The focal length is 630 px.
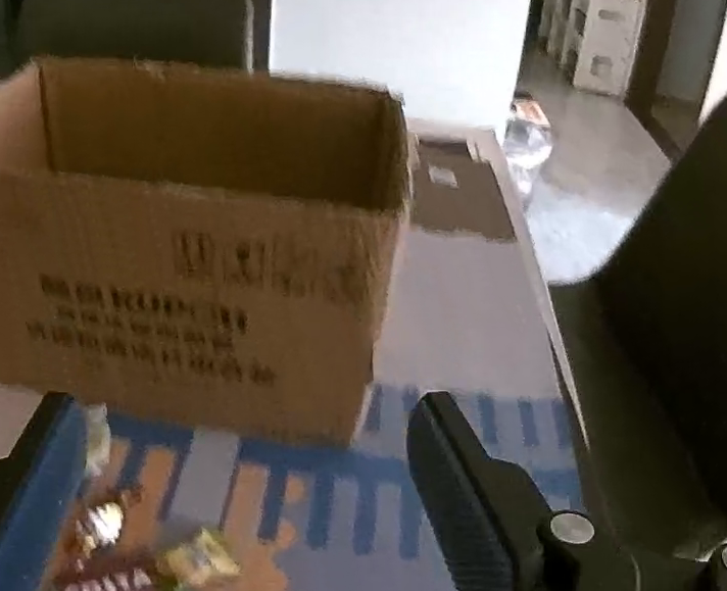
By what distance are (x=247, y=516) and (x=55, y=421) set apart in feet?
0.719

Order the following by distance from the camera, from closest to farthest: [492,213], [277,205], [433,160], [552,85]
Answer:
[277,205]
[492,213]
[433,160]
[552,85]

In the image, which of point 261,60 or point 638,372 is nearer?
point 638,372

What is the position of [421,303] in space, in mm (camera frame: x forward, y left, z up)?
(451, -42, -6)

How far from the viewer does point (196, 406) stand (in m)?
0.323

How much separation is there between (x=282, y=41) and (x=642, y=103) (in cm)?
269.1

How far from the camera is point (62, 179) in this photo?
23.7 cm

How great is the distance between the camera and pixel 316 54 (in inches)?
55.77

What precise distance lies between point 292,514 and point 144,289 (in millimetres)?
134

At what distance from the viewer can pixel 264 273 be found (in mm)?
261

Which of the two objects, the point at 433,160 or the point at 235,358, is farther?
the point at 433,160

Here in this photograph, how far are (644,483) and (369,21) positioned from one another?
45.47 inches

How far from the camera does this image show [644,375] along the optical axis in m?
0.743

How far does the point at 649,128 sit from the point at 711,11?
2.385ft

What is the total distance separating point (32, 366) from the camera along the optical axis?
1.030 feet

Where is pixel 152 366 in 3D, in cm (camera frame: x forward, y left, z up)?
(30.5, 10.5, -3.8)

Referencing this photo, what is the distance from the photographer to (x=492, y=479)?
9.3 cm

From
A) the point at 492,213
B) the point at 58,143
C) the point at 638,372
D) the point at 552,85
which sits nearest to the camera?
the point at 58,143

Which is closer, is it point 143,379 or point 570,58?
point 143,379

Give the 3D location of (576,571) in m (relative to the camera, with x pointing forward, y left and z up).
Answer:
(0.074, -0.029, -0.036)

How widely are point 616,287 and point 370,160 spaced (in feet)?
1.882

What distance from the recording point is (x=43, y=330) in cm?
29.4

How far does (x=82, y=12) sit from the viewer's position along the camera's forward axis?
0.769 metres
